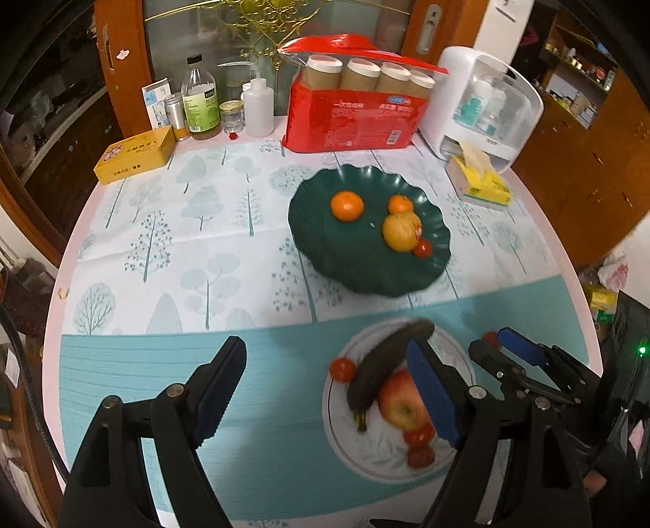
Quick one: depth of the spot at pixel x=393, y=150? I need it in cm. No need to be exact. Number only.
49
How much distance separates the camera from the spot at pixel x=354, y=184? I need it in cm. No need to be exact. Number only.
40
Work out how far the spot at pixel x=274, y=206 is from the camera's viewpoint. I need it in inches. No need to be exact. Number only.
15
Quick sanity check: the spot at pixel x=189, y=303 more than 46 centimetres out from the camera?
no
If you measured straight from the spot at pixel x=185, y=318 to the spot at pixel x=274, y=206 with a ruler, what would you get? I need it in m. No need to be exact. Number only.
0.21
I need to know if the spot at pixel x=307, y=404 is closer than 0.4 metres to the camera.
yes
